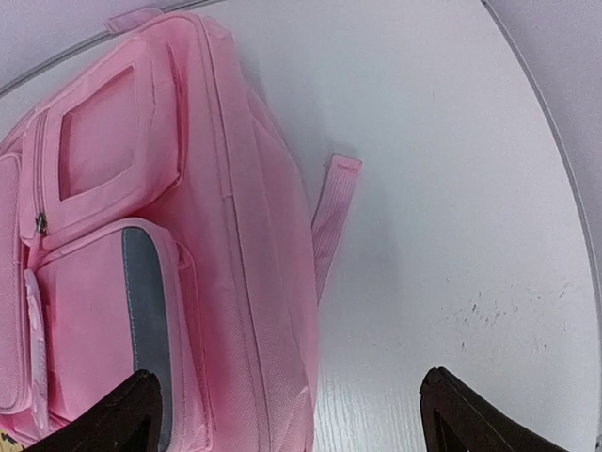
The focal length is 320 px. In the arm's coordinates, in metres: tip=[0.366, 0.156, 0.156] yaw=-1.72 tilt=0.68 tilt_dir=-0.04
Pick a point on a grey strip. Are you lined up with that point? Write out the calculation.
Grey strip: at (145, 287)
Where the gripper would land, going straight down: (315, 333)
Gap right in the image ≈ -0.073 m
Gap up in the image ≈ 0.033 m
Image right, in the arm's axes = (cos(yaw), sin(yaw)) = (cos(-1.72), sin(-1.72)) = (-0.149, -0.989)
Image up, in the arm's axes = (-sin(yaw), cos(yaw)) = (0.989, -0.149)
Move = gap right × image right + gap up × image up = -0.073 × (-0.149, -0.989) + 0.033 × (0.989, -0.149) = (0.044, 0.067) m
New position = tip + move = (0.366, 0.156) + (0.044, 0.067) = (0.410, 0.223) m
Distance to move = √(0.044² + 0.067²) = 0.080 m
Lined up (within 0.02 m)? 0.080 ≥ 0.02, so no
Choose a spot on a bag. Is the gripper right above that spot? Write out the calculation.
Bag: at (157, 251)
Where the gripper would land, going straight down: (315, 333)
Gap right in the image ≈ -0.067 m
Gap up in the image ≈ 0.049 m
Image right, in the arm's axes = (cos(yaw), sin(yaw)) = (cos(-1.72), sin(-1.72)) = (-0.149, -0.989)
Image up, in the arm's axes = (-sin(yaw), cos(yaw)) = (0.989, -0.149)
Move = gap right × image right + gap up × image up = -0.067 × (-0.149, -0.989) + 0.049 × (0.989, -0.149) = (0.058, 0.059) m
New position = tip + move = (0.366, 0.156) + (0.058, 0.059) = (0.424, 0.215) m
Distance to move = √(0.058² + 0.059²) = 0.083 m
Lined up (within 0.02 m)? 0.083 ≥ 0.02, so no
